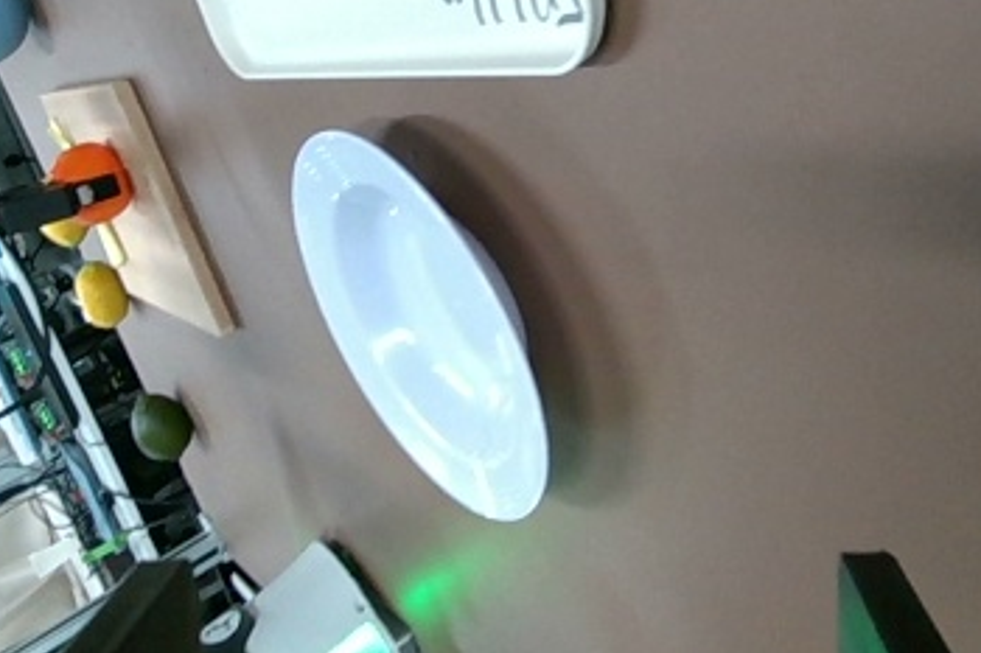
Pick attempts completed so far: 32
### Estimate the straight-line distance from the gripper tips to the plate at 427,315.
about 44.0 cm

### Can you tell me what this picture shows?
A shallow white dish with a wide rim sits on a brownish table, with a white tray, a wooden board, yellow and green fruit-like items and some electronic equipment around it.

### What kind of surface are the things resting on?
They are on a plain brownish tabletop.

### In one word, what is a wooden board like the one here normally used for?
Cutting

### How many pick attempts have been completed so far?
32 pick attempts

